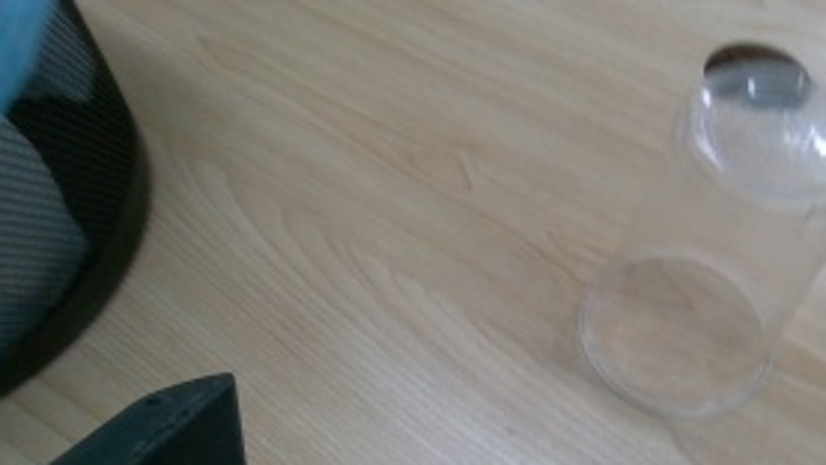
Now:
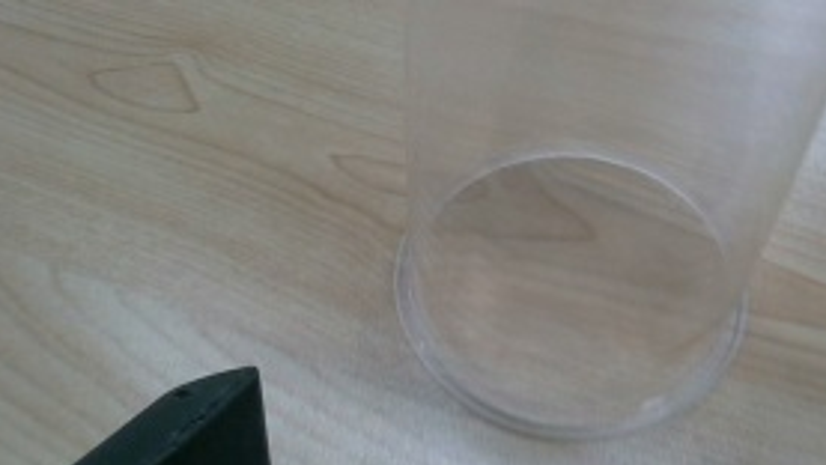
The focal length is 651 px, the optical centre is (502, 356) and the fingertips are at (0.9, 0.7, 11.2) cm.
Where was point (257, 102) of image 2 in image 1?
[506, 191]
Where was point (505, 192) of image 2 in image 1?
[646, 273]
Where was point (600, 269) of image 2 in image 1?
[693, 327]
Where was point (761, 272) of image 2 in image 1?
[781, 344]
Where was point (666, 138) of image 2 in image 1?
[742, 257]
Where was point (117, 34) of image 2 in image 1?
[425, 132]
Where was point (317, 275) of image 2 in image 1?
[535, 301]
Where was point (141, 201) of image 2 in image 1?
[440, 240]
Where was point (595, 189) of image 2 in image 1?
[697, 281]
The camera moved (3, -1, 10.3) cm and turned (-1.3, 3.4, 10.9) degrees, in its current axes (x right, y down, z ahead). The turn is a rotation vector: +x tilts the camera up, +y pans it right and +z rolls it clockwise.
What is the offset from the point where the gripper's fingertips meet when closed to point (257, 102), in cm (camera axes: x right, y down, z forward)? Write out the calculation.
Match in image 1: (506, 191)
Lens distortion: small
Corrected for the turn = (506, 191) rotated by (1.3, -3.4, -10.9) degrees = (434, 181)
Shift in x = 434 - 257 = 177 px
Pixels from centre = 434 - 502 = -68 px
Depth = (focal length * move right - pixels from centre * move ahead) / shift = (651 * 3 - (-68) * 10.3) / 177 = (1953 - (-700.4)) / 177 = 2653.4 / 177 = 15.0 cm
Right of the camera = (x - centre x) * depth / focal length = (257 - 502) * 15.0 / 651 = -5.6 cm
Down from the camera = (y - centre y) * depth / focal length = (102 - 356) * 15.0 / 651 = -5.9 cm
Offset = (right, down, depth) - fingertips = (-5.6, -5.9, 15.0) - (0.9, 0.7, 11.2) = (-6.5, -6.6, 3.8) cm
Between the fingers? no
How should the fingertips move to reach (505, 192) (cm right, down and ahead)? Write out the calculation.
Match in image 1: (646, 273)
Lens distortion: small
Corrected for the turn = (646, 273) rotated by (1.3, -3.4, -10.9) degrees = (587, 237)
Shift in x = 587 - 505 = 82 px
Pixels from centre = 587 - 502 = 85 px
Depth = (focal length * move right - pixels from centre * move ahead) / shift = (651 * 3 - 85 * 10.3) / 82 = (1953 - 875.5) / 82 = 1077.5 / 82 = 13.1 cm
Right of the camera = (x - centre x) * depth / focal length = (505 - 502) * 13.1 / 651 = 0.1 cm
Down from the camera = (y - centre y) * depth / focal length = (192 - 356) * 13.1 / 651 = -3.3 cm
Offset = (right, down, depth) - fingertips = (0.1, -3.3, 13.1) - (0.9, 0.7, 11.2) = (-0.8, -4.0, 1.9) cm
Between the fingers? no
